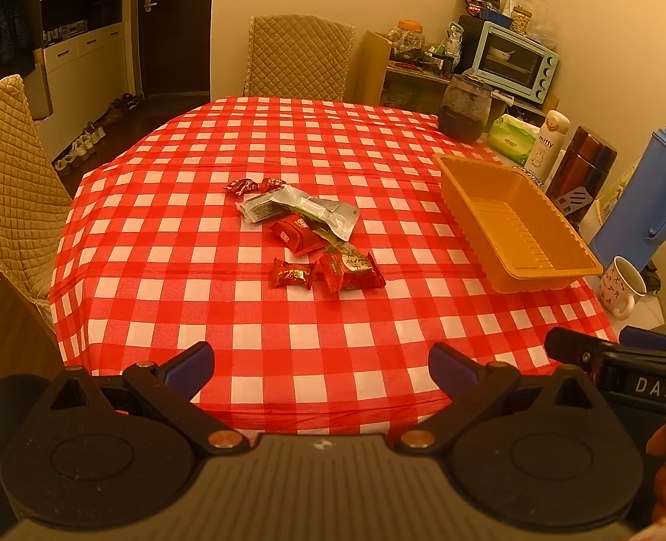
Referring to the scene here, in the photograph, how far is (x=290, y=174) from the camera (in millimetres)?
507

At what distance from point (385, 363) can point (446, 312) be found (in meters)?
0.105

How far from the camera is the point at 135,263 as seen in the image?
0.339m

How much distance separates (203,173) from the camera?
1.566ft

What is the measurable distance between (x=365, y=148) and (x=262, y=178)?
0.790 feet

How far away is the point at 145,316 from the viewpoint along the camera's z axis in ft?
0.979

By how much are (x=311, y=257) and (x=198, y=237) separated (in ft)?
0.473

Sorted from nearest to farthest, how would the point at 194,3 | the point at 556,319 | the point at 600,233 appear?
the point at 556,319 < the point at 600,233 < the point at 194,3

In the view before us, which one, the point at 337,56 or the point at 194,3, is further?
the point at 194,3

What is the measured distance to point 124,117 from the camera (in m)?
2.245

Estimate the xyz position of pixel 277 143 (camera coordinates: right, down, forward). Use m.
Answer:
(-0.102, -0.236, 0.578)

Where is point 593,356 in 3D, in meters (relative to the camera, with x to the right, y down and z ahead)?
(0.135, 0.045, 0.127)

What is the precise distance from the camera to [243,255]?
0.377 meters

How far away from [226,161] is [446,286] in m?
0.396

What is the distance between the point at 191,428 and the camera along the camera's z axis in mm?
62

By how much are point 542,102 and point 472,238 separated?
1.418 m

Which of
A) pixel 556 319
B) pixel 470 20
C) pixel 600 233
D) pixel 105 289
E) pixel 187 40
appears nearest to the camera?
pixel 105 289

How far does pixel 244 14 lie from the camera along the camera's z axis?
1.133 metres

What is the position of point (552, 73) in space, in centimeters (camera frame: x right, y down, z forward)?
(106.6, -93.4, 110.5)

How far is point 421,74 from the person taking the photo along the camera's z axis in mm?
1103

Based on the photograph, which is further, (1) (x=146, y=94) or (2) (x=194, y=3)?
(1) (x=146, y=94)

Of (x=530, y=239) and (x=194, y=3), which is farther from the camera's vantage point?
(x=194, y=3)

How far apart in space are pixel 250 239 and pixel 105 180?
30.5cm
